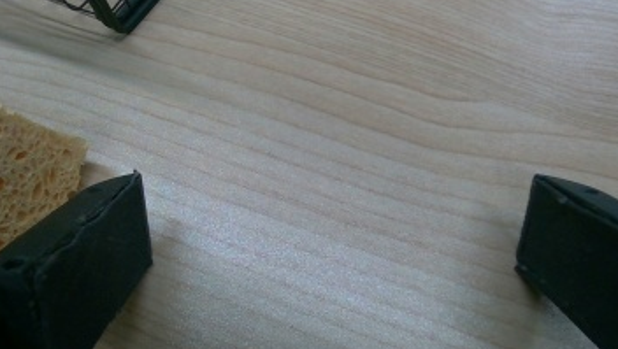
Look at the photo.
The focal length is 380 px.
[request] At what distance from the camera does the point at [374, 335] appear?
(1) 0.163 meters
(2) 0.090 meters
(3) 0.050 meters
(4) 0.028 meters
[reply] 2
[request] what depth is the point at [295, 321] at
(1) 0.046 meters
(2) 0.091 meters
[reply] 2
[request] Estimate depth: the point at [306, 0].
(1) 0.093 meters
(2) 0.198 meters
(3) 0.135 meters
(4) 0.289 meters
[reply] 3
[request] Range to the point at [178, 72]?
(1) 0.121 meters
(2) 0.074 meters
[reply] 1
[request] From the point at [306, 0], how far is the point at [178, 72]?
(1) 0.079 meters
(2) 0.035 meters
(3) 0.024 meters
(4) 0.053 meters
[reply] 4
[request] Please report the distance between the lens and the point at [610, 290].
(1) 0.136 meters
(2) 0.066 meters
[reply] 2
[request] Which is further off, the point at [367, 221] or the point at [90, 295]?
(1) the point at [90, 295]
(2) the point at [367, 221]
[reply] 2
